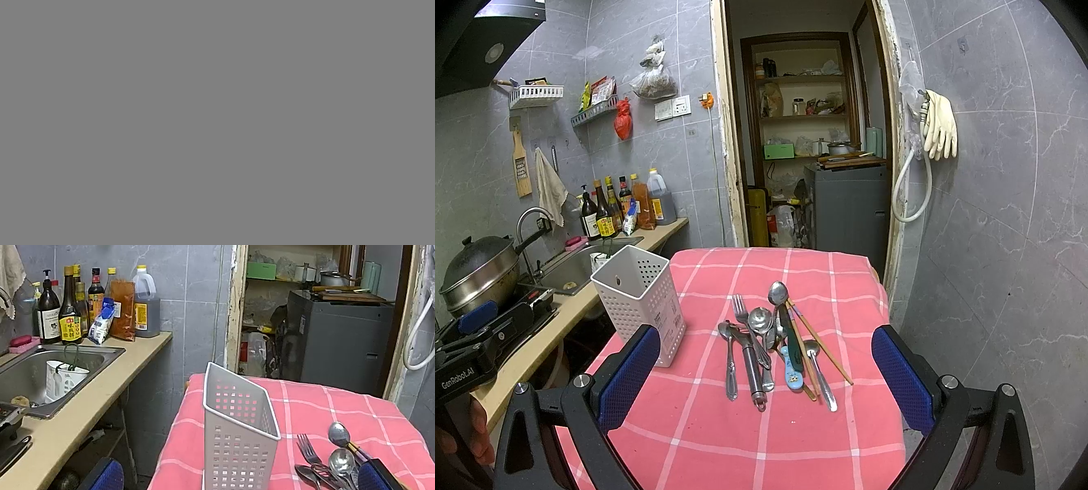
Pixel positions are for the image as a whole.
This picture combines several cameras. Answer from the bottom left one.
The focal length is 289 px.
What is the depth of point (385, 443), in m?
0.501
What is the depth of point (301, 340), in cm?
151.2
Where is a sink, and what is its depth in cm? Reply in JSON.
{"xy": [45, 372], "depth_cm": 78.0}
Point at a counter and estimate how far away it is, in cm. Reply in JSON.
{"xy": [68, 428], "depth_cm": 44.7}
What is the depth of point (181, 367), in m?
1.101
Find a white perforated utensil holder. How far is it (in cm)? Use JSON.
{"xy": [239, 452], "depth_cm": 27.7}
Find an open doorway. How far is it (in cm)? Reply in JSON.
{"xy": [325, 264], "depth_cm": 202.6}
